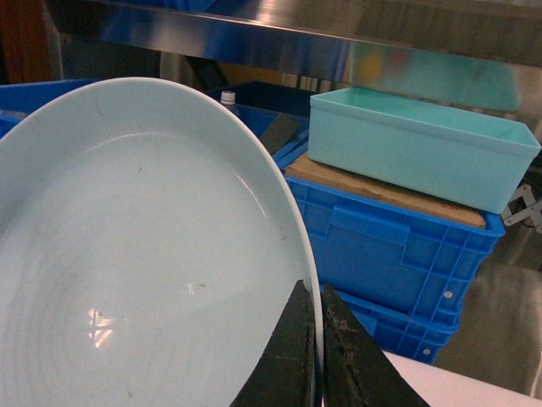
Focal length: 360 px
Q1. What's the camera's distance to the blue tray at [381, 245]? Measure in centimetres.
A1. It's 49 centimetres away.

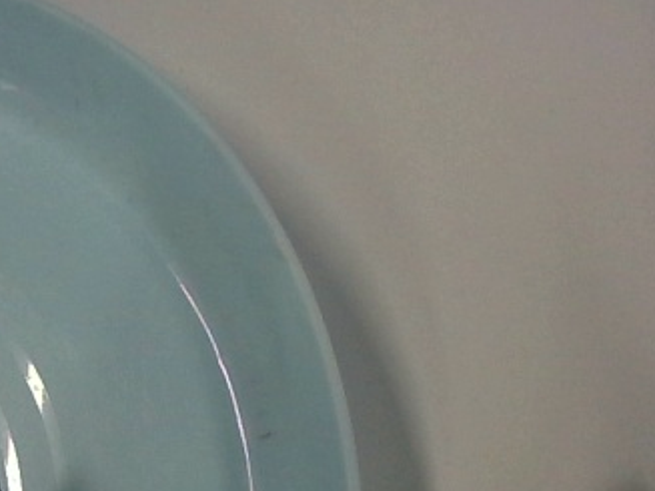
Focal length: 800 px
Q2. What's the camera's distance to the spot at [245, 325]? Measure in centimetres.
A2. It's 11 centimetres away.

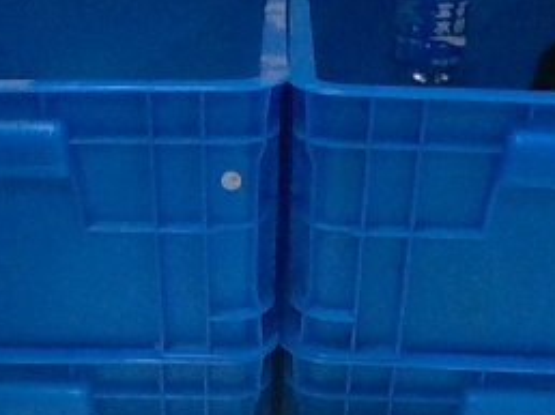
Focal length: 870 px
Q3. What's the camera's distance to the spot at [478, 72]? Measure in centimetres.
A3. It's 84 centimetres away.

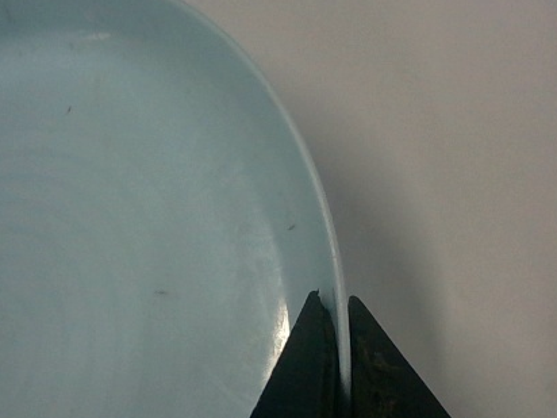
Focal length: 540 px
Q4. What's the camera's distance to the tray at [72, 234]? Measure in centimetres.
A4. It's 13 centimetres away.

